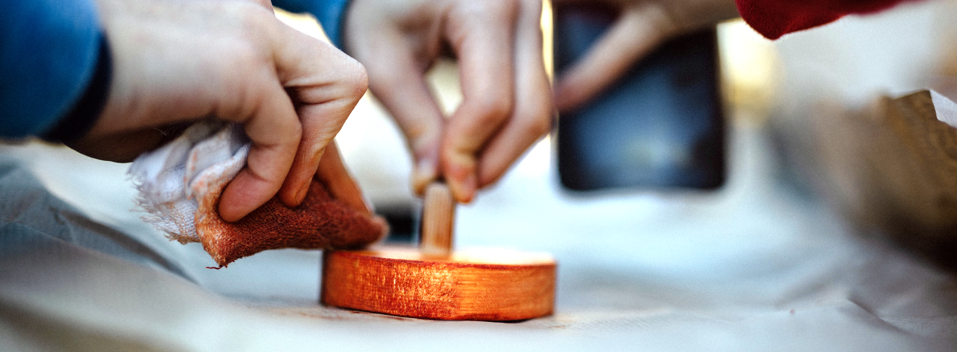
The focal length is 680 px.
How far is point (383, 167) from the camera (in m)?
0.45
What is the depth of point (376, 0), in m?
0.24
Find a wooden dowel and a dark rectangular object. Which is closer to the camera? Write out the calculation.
Wooden dowel: at (437, 220), depth: about 24.9 cm
Dark rectangular object: at (643, 114), depth: about 37.1 cm
Compare the depths: 24.9 < 37.1
Closer to the camera: wooden dowel
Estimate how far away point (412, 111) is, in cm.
25.4
